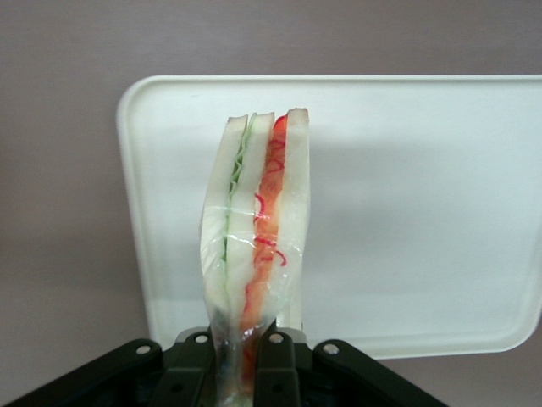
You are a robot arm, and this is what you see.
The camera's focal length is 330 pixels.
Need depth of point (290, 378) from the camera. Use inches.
3.5 in or so.

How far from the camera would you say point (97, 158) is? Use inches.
Depth: 10.2 in.

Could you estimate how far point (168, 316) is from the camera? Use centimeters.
Close to 30.9 cm.

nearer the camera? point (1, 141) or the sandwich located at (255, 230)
That's the sandwich located at (255, 230).

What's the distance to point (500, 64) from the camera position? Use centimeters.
Estimated at 25.3 cm.

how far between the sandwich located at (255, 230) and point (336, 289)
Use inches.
Looks like 7.9 in.

